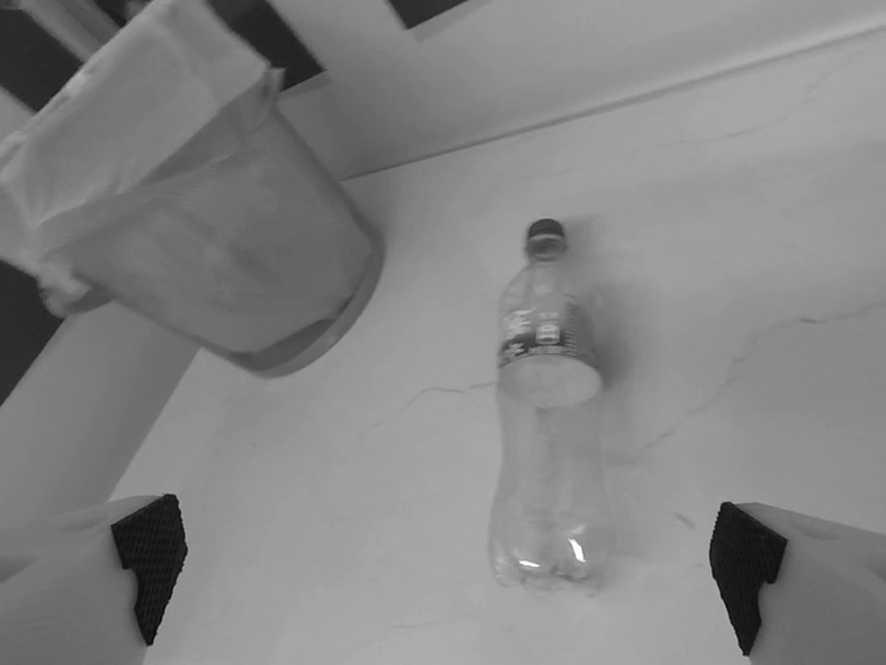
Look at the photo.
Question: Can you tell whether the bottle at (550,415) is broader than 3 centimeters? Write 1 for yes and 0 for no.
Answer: 1

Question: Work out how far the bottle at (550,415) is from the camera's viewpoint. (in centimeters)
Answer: It's 33.5 centimeters away.

